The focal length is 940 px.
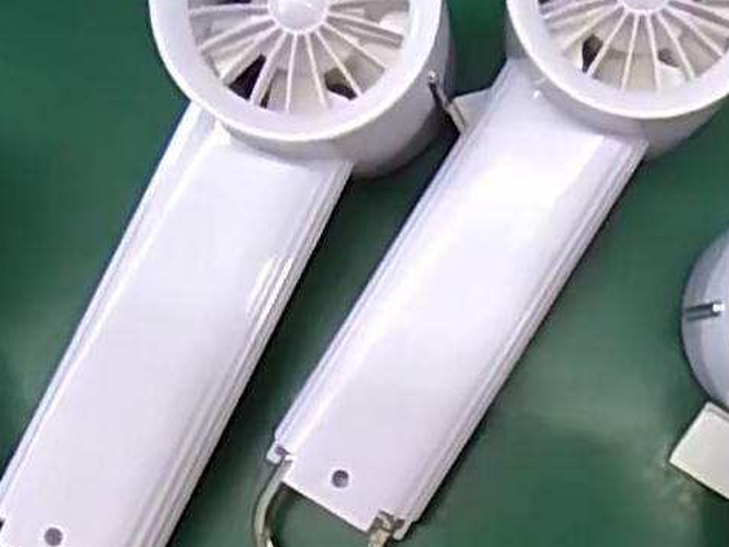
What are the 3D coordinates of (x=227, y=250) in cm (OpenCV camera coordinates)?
(-3.1, -0.5, 23.2)

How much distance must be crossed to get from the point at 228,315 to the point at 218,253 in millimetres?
15

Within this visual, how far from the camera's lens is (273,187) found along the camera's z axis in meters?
0.23

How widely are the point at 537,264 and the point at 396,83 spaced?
0.05 metres

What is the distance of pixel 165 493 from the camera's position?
0.24 meters

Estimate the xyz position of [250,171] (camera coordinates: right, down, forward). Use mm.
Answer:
(-26, -24, 231)

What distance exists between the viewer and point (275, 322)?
0.791 ft

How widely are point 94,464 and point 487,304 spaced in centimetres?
9.9

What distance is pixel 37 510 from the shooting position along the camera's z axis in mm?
235

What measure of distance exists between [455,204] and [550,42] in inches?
1.72

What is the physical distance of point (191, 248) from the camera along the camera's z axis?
23.0 centimetres

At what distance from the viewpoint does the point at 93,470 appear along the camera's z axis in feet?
0.76

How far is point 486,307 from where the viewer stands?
0.22m

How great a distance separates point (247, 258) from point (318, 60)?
5.0cm

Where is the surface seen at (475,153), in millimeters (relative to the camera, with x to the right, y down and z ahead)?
(27, -29, 225)

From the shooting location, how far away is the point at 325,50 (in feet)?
0.71

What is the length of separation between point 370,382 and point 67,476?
2.90 inches

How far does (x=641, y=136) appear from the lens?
0.23 metres
